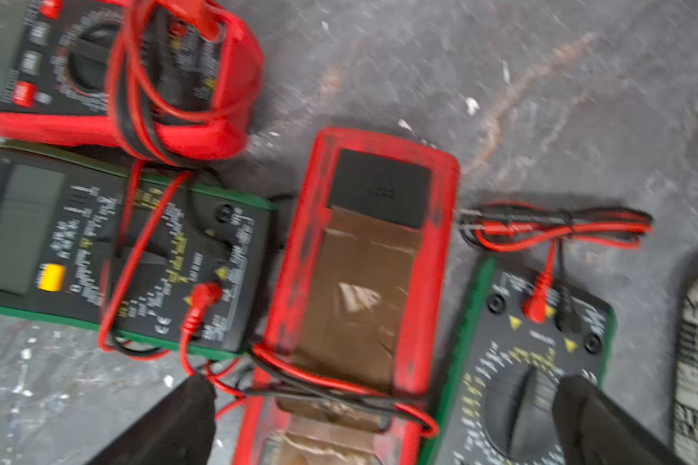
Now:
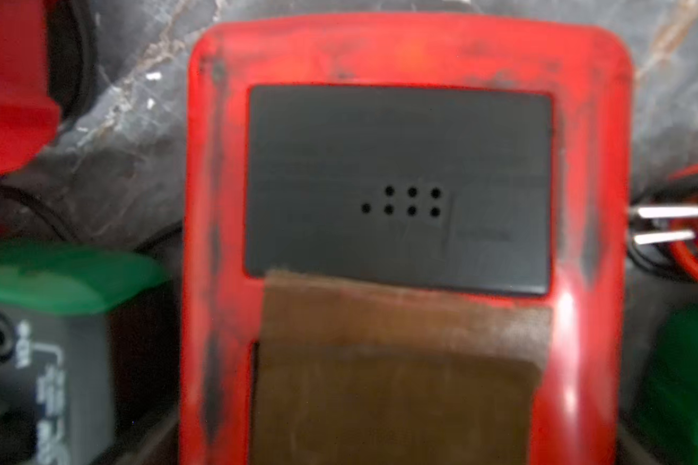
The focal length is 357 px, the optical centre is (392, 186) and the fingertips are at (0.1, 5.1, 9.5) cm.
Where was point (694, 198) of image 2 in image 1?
[478, 209]
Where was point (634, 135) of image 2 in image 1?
[463, 188]
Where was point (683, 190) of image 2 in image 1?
[478, 207]
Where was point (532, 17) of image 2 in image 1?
[431, 141]
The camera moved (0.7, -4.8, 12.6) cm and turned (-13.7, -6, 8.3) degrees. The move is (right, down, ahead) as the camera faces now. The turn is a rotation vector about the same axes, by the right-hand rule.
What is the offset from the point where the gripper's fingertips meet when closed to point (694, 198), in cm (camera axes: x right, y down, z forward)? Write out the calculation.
Same point in image 1: (478, 209)
Lens distortion: small
With the camera's turn undone = (478, 209) rotated by (13.7, 6, -8.3) degrees = (517, 106)
Shift in x = 517 - 694 = -177 px
Pixels from centre = 517 - 392 = 125 px
Depth = (focal length · move right - pixels from centre · move ahead) / shift = (357 · 0.7 - 125 · 12.6) / (-177) = (249.9 - 1575) / (-177) = -1325.1 / (-177) = 7.5 cm
Right of the camera = (x - centre x) · depth / focal length = (694 - 392) · 7.5 / 357 = 6.3 cm
Down from the camera = (y - centre y) · depth / focal length = (198 - 186) · 7.5 / 357 = 0.3 cm
From the fingertips = (right, down, depth) - fingertips = (6.3, 0.3, 7.5) - (0.1, 5.1, 9.5) = (6.2, -4.8, -2.0) cm
Between the fingers? no
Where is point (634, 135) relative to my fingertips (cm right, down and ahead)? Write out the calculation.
Same point in image 1: (463, 188)
Lens distortion: small
With the camera's turn undone = (463, 188) rotated by (13.7, 6, -8.3) degrees = (499, 86)
Shift in x = 499 - 634 = -135 px
Pixels from centre = 499 - 392 = 107 px
Depth = (focal length · move right - pixels from centre · move ahead) / shift = (357 · 0.7 - 107 · 12.6) / (-135) = (249.9 - 1348.2) / (-135) = -1098.3 / (-135) = 8.1 cm
Right of the camera = (x - centre x) · depth / focal length = (634 - 392) · 8.1 / 357 = 5.5 cm
Down from the camera = (y - centre y) · depth / focal length = (135 - 186) · 8.1 / 357 = -1.2 cm
From the fingertips = (right, down, depth) - fingertips = (5.5, -1.2, 8.1) - (0.1, 5.1, 9.5) = (5.4, -6.3, -1.4) cm
Between the fingers? no
